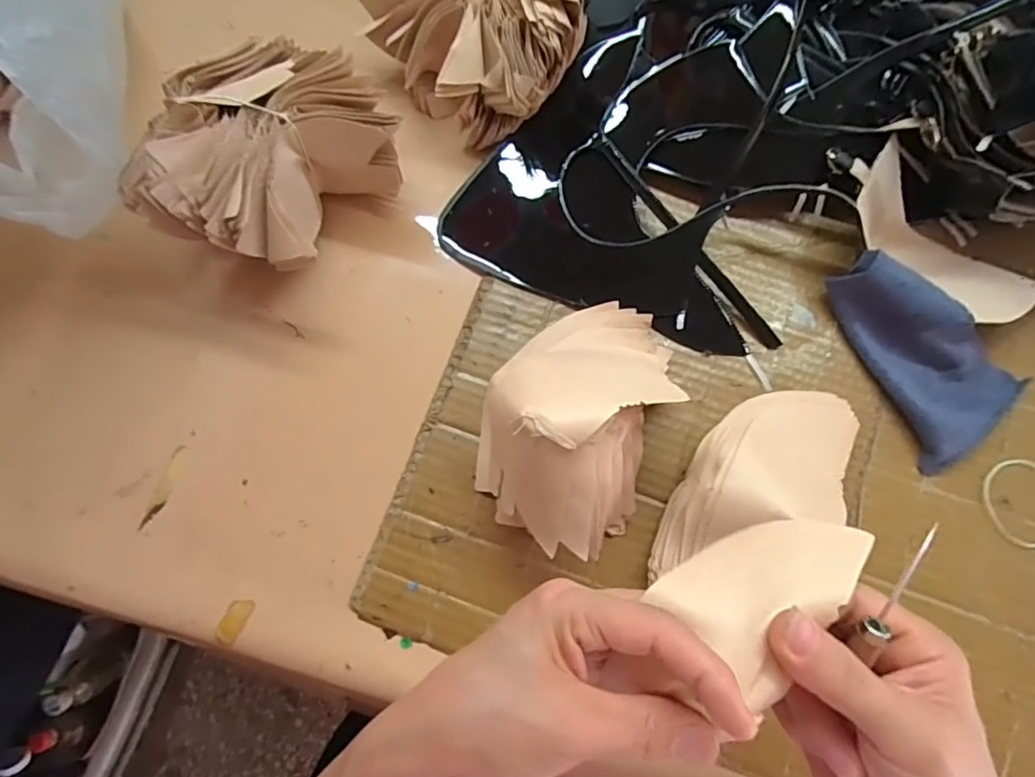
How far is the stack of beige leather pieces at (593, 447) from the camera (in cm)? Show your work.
Edges: (650, 315), (539, 546)
Actual size: about 15.4 cm
Size in pixels = sqrt((650 - 539)^2 + (546 - 315)^2) = 256 px
Focal length: about 540 px
Depth = focal length * actual size / size in pixels = 540 * 15.4 / 256 = 32.5 cm
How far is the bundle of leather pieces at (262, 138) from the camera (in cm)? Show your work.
Edges: (119, 177), (402, 177)
Actual size: about 19.2 cm
Size in pixels = 402 - 119 = 283 px
Depth = focal length * actual size / size in pixels = 540 * 19.2 / 283 = 36.6 cm
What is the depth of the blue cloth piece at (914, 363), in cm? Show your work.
Edges: (851, 268), (984, 440)
Actual size: about 14.7 cm
Size in pixels = sqrt((984 - 851)^2 + (440 - 268)^2) = 217 px
Depth = focal length * actual size / size in pixels = 540 * 14.7 / 217 = 36.6 cm
